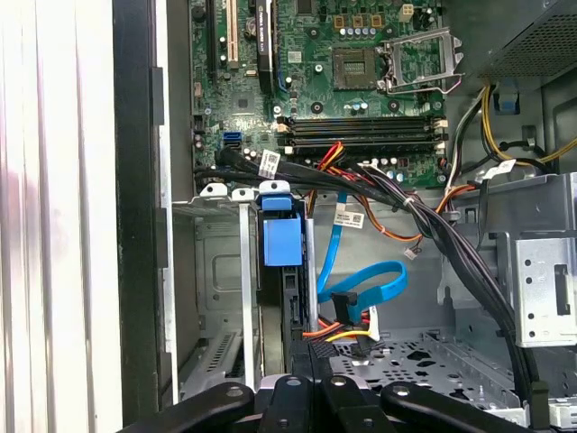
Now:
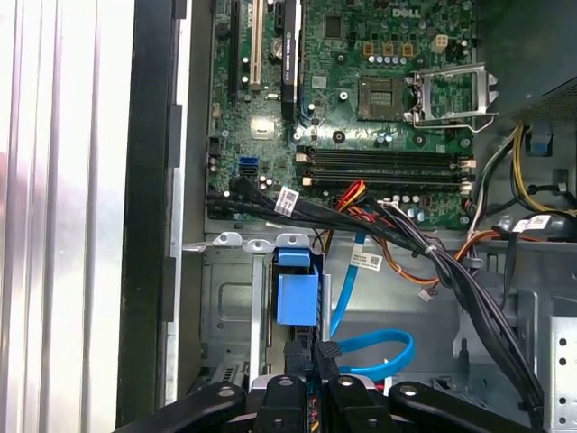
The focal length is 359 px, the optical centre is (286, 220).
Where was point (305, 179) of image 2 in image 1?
[287, 148]
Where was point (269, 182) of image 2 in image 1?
[253, 154]
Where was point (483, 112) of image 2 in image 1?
[451, 73]
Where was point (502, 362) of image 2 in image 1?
[479, 294]
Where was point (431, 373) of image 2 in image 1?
[421, 328]
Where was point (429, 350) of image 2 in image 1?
[418, 306]
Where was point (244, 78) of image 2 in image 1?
[222, 57]
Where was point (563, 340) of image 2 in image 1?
[527, 261]
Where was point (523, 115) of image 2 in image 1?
[487, 72]
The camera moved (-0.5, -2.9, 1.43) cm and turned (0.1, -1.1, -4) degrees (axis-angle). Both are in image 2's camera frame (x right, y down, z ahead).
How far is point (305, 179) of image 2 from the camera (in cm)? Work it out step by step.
Match in image 1: (287, 148)
Lens distortion: small
Corrected for the turn = (287, 148) rotated by (-0.1, 1.1, 4) degrees = (299, 149)
Shift in y = 149 - 179 = -30 px
Pixels from centre = 149 - 220 = -71 px
Depth = (focal length * move down - pixels from centre * move ahead) / shift = (359 * (-2.9) - (-71) * 1.43) / (-30) = (-1041.1 - (-101.53)) / (-30) = -939.57 / (-30) = 31.3 cm
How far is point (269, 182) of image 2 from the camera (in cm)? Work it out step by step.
Match in image 1: (253, 154)
Lens distortion: small
Corrected for the turn = (253, 154) rotated by (-0.1, 1.1, 4) degrees = (265, 153)
Shift in y = 153 - 182 = -29 px
Pixels from centre = 153 - 220 = -67 px
Depth = (focal length * move down - pixels from centre * move ahead) / shift = (359 * (-2.9) - (-67) * 1.43) / (-29) = (-1041.1 - (-95.81)) / (-29) = -945.29 / (-29) = 32.6 cm
